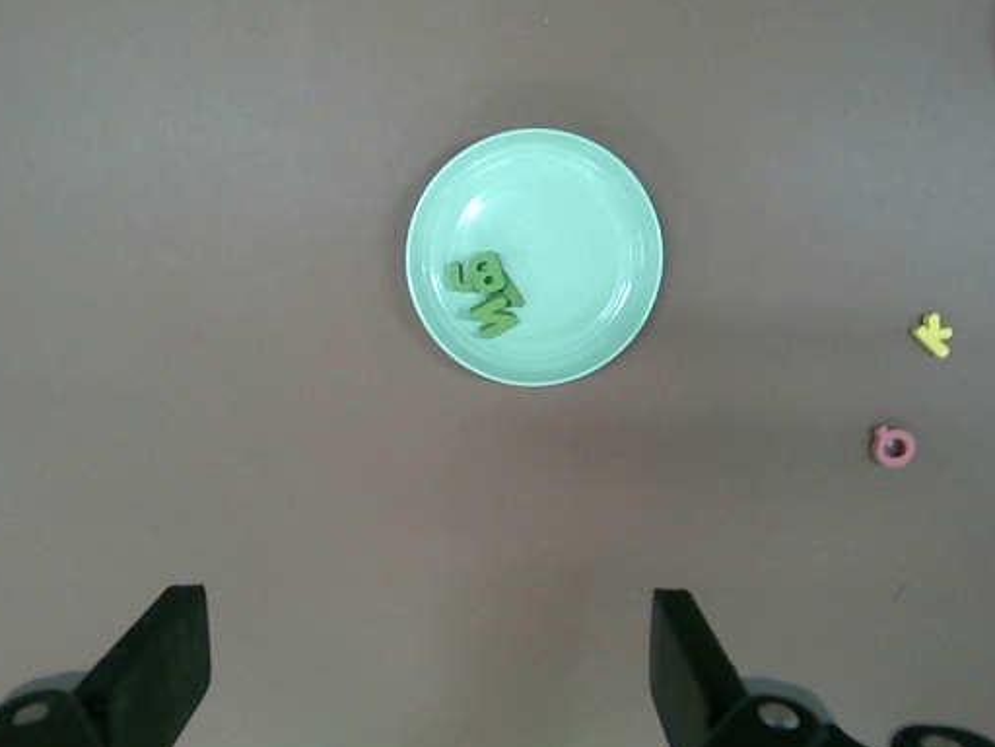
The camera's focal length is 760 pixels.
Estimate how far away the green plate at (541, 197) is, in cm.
59.1
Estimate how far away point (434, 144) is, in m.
0.599
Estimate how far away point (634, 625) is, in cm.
66.8
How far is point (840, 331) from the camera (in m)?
0.621
